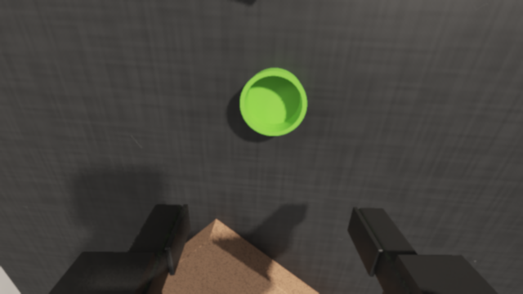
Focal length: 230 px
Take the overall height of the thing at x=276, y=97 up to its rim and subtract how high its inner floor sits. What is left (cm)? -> about 1.0cm
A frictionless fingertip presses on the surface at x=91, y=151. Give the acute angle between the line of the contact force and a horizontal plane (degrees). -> about 90 degrees
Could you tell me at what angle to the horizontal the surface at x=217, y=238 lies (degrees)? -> about 90 degrees
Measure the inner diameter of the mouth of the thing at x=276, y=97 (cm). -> about 3.0cm
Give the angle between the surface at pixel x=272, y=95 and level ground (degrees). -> about 0 degrees
